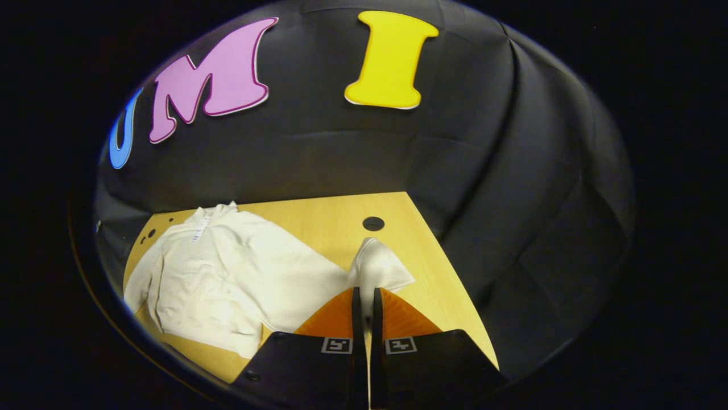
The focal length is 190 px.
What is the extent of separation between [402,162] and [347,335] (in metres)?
0.488

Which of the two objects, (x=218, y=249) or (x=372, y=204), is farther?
(x=372, y=204)

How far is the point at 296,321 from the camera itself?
0.242 meters

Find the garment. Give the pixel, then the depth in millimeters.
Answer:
(222, 273), 264 millimeters

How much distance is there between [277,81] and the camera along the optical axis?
241 mm

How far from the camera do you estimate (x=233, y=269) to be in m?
0.286

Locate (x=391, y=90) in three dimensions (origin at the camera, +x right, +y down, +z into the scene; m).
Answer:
(0.058, -0.294, 0.315)

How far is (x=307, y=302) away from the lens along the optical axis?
28.0 centimetres

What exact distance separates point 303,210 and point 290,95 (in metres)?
0.342

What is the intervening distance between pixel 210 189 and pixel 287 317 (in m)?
0.464

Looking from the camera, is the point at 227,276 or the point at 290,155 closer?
the point at 227,276

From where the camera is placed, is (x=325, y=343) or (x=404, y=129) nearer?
(x=325, y=343)

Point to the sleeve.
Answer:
(375, 270)

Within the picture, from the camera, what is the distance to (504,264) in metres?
0.496

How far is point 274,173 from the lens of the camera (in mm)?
429

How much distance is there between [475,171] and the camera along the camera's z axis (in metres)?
0.514

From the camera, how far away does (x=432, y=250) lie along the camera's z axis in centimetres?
40.2

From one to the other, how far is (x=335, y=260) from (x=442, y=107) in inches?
19.33

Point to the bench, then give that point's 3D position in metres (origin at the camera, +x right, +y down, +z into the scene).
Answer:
(438, 285), at (0.152, 0.174, 0.324)

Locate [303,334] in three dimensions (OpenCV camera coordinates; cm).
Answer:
(-3.2, 7.3, 7.0)
